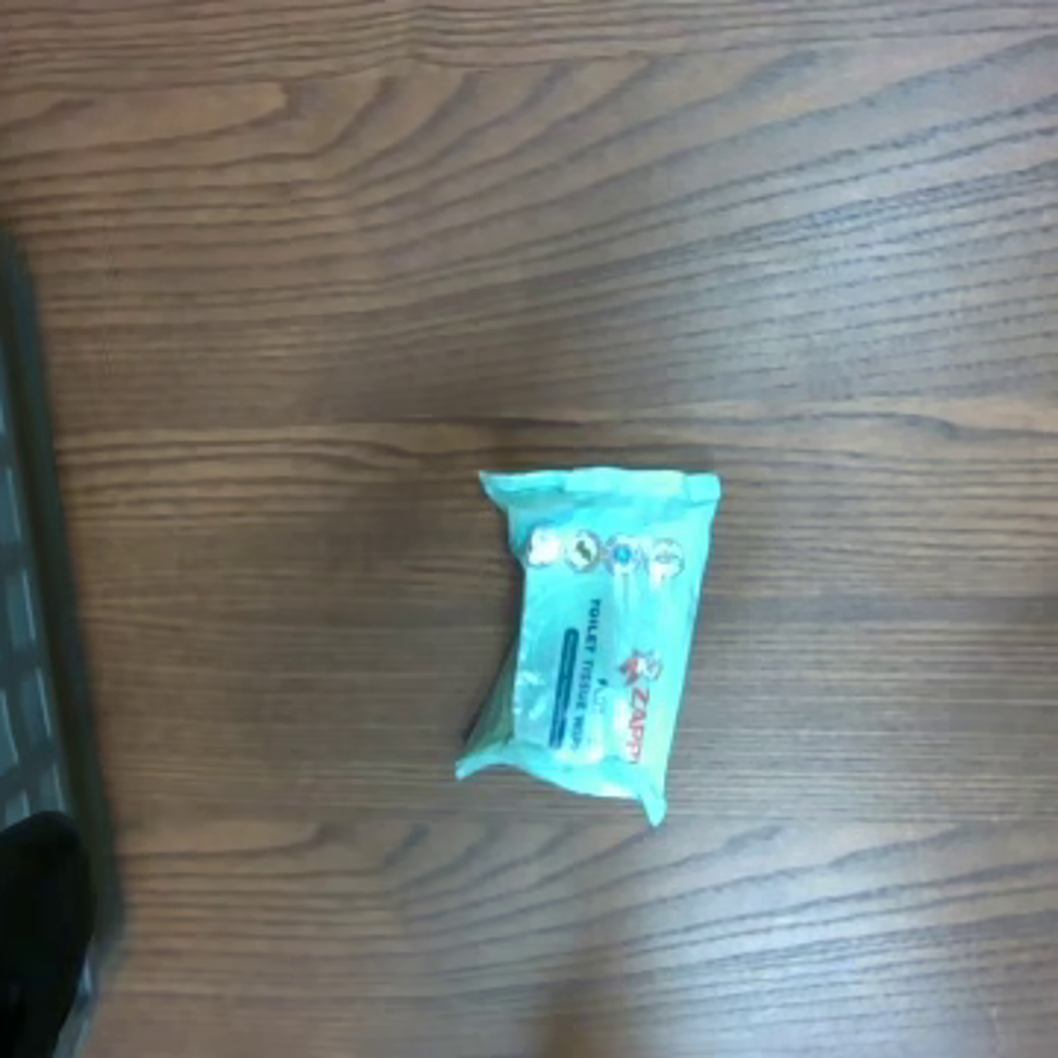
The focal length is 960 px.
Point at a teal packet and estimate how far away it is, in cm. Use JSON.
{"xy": [609, 527], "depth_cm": 34.3}
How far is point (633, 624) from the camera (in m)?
0.342
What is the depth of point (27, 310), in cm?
35.2
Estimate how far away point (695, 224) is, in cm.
33.5
